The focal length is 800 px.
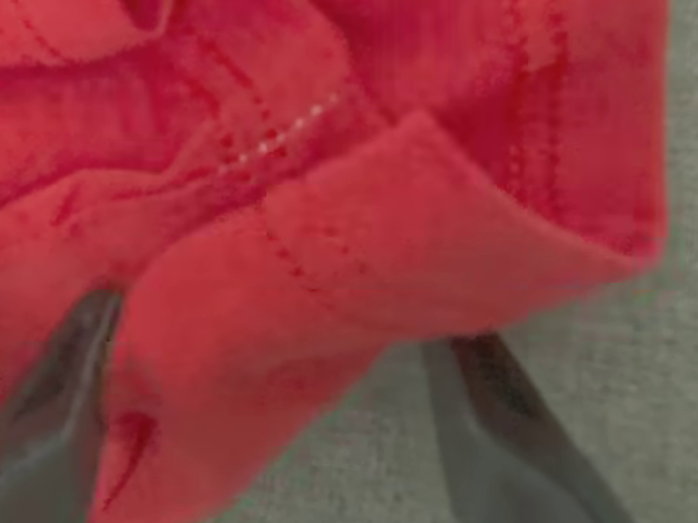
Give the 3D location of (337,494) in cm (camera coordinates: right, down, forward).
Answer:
(-0.2, 3.0, 10.4)

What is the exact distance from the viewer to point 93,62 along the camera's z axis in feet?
0.304

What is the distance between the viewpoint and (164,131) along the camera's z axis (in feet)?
0.311

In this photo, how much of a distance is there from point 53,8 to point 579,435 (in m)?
0.080

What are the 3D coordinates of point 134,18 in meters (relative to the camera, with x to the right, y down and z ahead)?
(-0.025, -0.029, 0.090)

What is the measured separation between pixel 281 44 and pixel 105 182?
0.027 m

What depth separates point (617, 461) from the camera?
10.0cm

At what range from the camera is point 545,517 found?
0.075 m

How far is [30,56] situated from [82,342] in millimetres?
34

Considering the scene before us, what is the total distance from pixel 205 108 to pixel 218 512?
0.053 metres

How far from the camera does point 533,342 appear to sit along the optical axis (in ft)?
0.333

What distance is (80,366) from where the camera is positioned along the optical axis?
8.4 centimetres

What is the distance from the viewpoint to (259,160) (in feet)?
0.299

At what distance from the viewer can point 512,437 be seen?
0.268 feet

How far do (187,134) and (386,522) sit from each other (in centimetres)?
5.4

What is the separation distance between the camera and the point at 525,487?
7.8cm

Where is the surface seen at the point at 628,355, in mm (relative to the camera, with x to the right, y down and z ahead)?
(33, 11, 100)
